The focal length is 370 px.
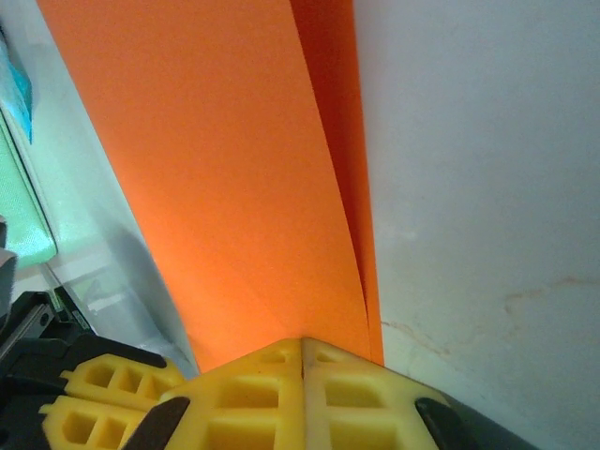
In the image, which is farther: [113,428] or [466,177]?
[113,428]

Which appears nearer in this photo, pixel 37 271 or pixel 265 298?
pixel 265 298

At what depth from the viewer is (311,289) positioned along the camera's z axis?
3.24 inches

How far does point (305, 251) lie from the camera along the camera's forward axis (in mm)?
79

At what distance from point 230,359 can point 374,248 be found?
89 mm

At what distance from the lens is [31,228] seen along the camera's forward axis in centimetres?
36.7

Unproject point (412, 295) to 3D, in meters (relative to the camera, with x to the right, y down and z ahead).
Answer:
(0.020, 0.012, 0.064)

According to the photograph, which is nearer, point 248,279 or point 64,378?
point 248,279

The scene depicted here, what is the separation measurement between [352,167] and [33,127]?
291 millimetres

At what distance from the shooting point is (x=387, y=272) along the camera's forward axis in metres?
0.066

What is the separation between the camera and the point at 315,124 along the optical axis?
6.4 cm

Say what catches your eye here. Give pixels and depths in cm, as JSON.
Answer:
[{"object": "paper", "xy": [216, 168], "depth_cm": 9.1}]

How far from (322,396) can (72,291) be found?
0.447 metres

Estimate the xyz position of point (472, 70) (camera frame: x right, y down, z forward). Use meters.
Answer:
(0.022, -0.019, 0.045)

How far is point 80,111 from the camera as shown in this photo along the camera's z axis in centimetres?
16.8

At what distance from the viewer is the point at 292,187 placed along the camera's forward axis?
2.92 inches

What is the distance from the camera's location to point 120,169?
14.1cm

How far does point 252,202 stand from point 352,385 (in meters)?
0.045
